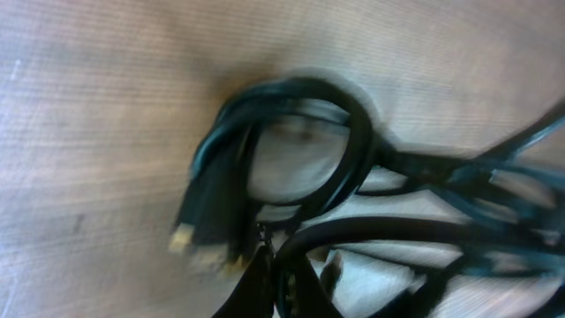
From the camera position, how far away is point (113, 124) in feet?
0.36

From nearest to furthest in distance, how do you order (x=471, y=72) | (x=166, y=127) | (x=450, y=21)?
(x=166, y=127), (x=450, y=21), (x=471, y=72)

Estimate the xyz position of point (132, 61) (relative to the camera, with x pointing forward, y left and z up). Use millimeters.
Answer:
(107, 56, 37)

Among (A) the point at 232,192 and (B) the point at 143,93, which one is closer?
(B) the point at 143,93

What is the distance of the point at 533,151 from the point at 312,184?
321 mm

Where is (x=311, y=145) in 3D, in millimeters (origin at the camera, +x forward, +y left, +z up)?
(160, -16, 8)

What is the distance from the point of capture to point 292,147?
6.08 inches

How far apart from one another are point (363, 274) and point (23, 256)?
7.88 inches

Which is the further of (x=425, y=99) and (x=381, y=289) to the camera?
(x=381, y=289)

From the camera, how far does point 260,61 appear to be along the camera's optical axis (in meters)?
0.13

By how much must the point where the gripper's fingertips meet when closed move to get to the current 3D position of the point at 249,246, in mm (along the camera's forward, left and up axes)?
(51, 16, -11)

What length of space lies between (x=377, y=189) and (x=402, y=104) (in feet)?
0.19

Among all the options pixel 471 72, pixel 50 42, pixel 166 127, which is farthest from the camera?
pixel 471 72

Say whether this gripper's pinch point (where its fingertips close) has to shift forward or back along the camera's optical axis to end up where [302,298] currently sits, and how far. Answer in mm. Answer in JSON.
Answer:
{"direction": "back", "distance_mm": 33}

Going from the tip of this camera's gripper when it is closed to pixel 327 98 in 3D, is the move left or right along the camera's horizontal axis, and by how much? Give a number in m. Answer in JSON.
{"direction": "right", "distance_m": 0.024}

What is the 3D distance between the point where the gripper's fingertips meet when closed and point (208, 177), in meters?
0.05

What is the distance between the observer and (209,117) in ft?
0.42

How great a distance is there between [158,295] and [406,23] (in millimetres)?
204

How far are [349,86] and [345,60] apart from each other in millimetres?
14

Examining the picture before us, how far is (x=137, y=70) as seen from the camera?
0.11m

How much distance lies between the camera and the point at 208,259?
145 mm

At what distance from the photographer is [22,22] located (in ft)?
0.29

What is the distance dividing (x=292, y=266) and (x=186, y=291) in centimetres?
9.3

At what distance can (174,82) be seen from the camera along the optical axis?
0.12 meters

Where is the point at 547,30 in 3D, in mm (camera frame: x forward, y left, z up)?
(268, -250, 122)

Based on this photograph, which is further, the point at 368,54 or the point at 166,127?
the point at 368,54

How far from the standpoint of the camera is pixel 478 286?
366 millimetres
